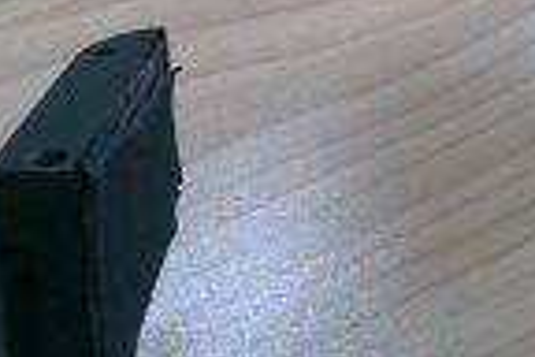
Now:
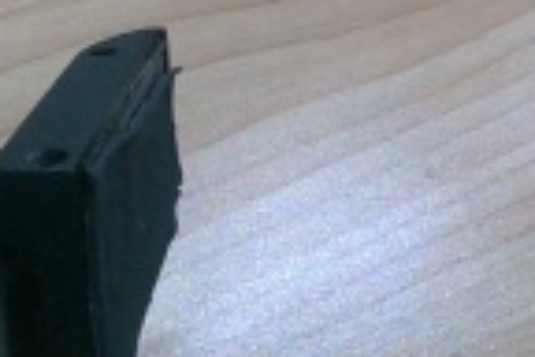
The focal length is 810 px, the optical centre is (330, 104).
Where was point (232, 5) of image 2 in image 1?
[207, 21]
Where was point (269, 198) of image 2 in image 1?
[243, 221]
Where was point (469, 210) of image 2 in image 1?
[449, 230]
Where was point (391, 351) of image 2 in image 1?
out of view
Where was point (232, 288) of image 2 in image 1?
[204, 314]
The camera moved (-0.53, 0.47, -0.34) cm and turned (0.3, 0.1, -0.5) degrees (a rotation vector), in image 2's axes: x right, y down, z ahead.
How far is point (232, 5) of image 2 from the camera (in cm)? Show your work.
Match in image 1: (207, 21)
Lens distortion: small
Corrected for the turn = (207, 21) rotated by (-0.3, -0.1, 0.5) degrees = (206, 24)
Disparity in x = 206 − 232 = -26 px
Pixels from centre = 206 − 330 = -124 px
Depth = (focal length × move right − pixels from centre × move ahead) / disparity = (810 × (-0.53) − (-124) × (-0.34)) / (-26) = (-429.3 − 42.16) / (-26) = -471.46 / (-26) = 18.1 cm
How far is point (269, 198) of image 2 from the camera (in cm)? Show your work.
Match in image 1: (243, 221)
Lens distortion: small
Corrected for the turn = (243, 221) rotated by (-0.3, -0.1, 0.5) degrees = (240, 225)
Disparity in x = 240 − 269 = -29 px
Pixels from centre = 240 − 330 = -90 px
Depth = (focal length × move right − pixels from centre × move ahead) / disparity = (810 × (-0.53) − (-90) × (-0.34)) / (-29) = (-429.3 − 30.6) / (-29) = -459.9 / (-29) = 15.9 cm
